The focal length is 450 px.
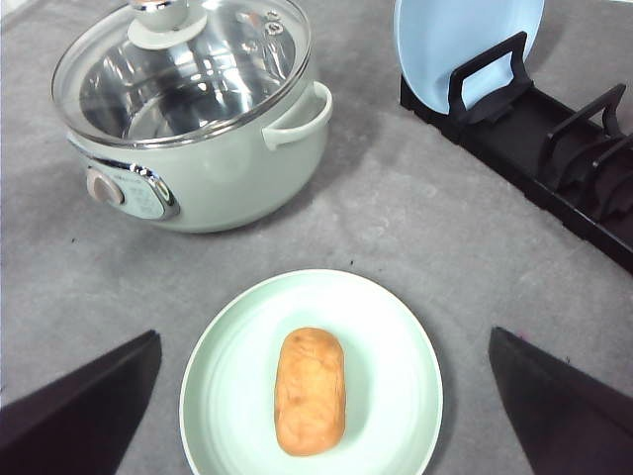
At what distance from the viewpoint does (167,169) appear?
0.37m

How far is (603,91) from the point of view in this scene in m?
0.52

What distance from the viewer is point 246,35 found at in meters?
0.47

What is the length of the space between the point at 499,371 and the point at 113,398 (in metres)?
0.09

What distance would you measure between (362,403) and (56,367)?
0.27m

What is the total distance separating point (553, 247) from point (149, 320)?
0.38 meters

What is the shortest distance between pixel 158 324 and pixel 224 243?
0.323 feet

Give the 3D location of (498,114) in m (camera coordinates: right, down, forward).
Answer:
(0.193, -0.136, 0.500)

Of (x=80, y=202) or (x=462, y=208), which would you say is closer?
(x=462, y=208)

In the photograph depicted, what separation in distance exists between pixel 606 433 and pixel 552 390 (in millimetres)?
17

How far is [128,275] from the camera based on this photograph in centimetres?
44.6

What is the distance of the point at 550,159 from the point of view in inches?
16.97

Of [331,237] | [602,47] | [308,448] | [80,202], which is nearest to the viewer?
[308,448]

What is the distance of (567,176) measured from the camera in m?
0.43

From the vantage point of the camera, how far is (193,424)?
0.34 m

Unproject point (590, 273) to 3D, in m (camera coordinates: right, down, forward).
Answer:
(0.235, 0.033, 0.398)

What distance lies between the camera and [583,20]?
60.2cm

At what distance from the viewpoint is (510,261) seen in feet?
1.35

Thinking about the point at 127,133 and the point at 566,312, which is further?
the point at 127,133

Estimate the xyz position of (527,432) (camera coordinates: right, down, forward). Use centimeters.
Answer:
(4.5, 4.4, 10.0)

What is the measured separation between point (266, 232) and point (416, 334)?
0.610 ft

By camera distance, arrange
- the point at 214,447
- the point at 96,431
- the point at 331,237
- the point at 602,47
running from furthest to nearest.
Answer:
the point at 602,47 → the point at 331,237 → the point at 214,447 → the point at 96,431

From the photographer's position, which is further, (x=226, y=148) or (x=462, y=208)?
(x=462, y=208)
